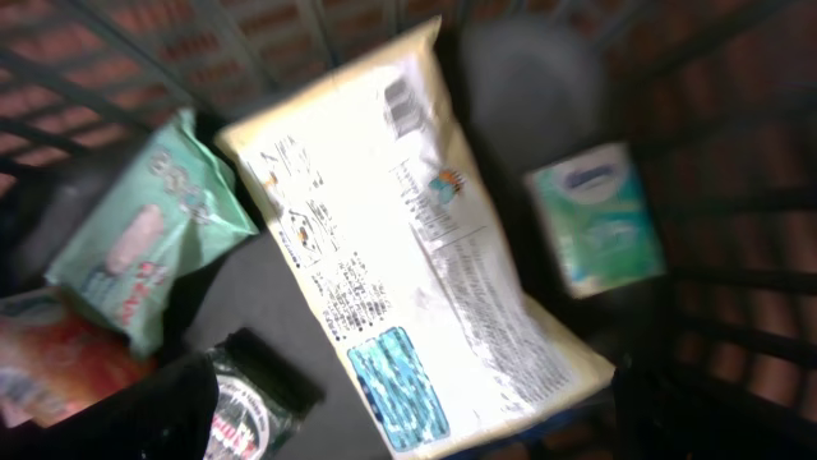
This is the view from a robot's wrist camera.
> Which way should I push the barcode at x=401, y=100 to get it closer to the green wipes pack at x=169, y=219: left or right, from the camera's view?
Left
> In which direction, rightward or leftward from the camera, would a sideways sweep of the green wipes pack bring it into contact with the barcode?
Rightward
